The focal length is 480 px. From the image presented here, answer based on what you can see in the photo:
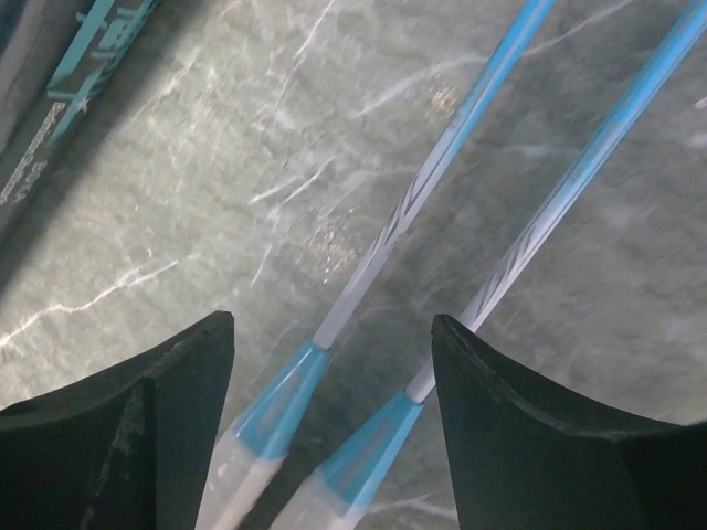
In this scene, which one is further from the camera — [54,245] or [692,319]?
[54,245]

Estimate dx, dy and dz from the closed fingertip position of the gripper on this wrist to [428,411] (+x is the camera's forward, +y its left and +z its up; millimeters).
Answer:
(24, -34, -35)

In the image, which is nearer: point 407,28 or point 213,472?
point 407,28

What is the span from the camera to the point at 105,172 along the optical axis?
9.12 inches

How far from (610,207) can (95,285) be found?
0.233 metres

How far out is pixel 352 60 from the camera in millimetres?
171

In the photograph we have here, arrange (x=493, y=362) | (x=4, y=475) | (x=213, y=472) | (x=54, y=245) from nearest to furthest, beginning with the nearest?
(x=4, y=475), (x=493, y=362), (x=213, y=472), (x=54, y=245)

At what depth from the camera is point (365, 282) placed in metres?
0.175

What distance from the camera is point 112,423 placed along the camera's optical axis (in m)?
0.074

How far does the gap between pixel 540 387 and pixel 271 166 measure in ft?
0.450

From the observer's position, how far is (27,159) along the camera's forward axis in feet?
0.688

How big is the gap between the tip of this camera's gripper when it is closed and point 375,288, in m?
0.033

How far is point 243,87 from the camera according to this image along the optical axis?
0.630ft

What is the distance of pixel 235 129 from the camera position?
196 mm

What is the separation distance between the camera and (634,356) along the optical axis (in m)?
0.144

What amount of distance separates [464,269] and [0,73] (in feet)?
0.620

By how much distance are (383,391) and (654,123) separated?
0.123m

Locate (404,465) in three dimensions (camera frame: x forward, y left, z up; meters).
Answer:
(0.180, -0.019, -0.075)

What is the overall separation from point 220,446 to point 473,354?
12.0cm

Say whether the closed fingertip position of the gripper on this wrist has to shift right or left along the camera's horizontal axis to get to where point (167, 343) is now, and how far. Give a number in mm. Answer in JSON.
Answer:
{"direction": "left", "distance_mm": 37}

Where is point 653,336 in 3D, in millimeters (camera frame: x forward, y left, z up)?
(141, -88, -21)

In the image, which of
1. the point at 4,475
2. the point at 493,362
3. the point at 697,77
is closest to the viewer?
the point at 4,475

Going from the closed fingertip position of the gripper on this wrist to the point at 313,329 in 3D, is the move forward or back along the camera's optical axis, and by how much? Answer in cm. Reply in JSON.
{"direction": "forward", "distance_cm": 4.1}

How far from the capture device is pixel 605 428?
0.062 metres

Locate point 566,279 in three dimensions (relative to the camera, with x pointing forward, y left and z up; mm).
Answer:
(150, -66, -5)

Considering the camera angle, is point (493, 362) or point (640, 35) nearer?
point (493, 362)

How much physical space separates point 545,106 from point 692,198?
0.049m
